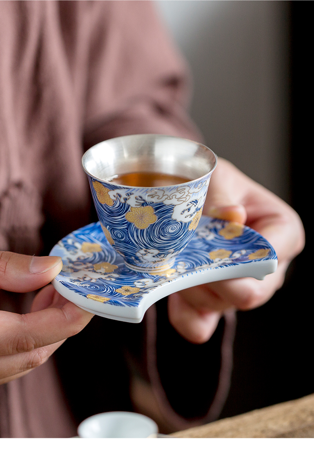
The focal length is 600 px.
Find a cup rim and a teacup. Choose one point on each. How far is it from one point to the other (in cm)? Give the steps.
Cup rim: pixel (148, 187), depth: about 30.2 cm
Teacup: pixel (149, 207), depth: about 28.2 cm
Offset in the image plane: about 1.1 cm
Depth offset = 30.2 - 28.2 = 2.0 cm
Total distance = sqrt(offset in the image plane^2 + depth offset^2) = sqrt(1.1^2 + 2.0^2) = 2.3 cm
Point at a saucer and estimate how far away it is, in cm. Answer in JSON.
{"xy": [143, 290], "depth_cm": 28.6}
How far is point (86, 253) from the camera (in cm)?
32.2
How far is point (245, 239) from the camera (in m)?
0.326
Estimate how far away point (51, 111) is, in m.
0.383
